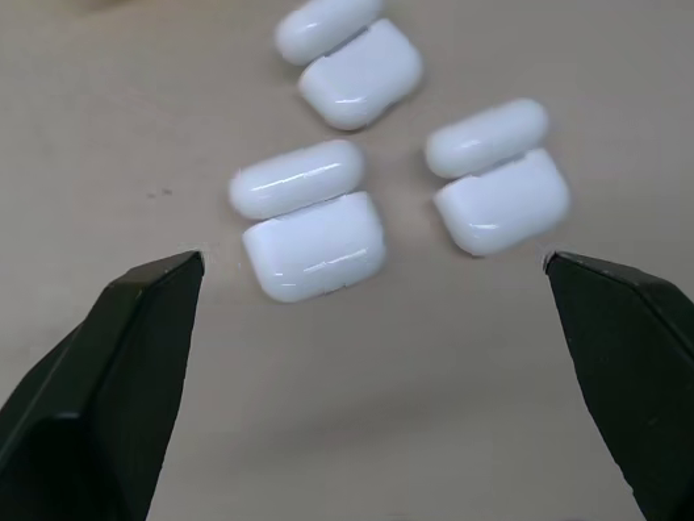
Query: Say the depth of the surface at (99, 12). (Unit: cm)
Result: About 20.4 cm from the camera.
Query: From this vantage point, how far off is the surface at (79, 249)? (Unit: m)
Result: About 0.178 m.
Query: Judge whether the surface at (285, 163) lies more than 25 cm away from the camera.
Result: no
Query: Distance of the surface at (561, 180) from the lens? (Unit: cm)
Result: 18.5 cm or so.
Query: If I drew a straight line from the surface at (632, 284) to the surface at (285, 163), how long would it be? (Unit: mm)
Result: roughly 113 mm
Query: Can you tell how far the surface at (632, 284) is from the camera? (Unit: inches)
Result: Roughly 3.1 in from the viewpoint.
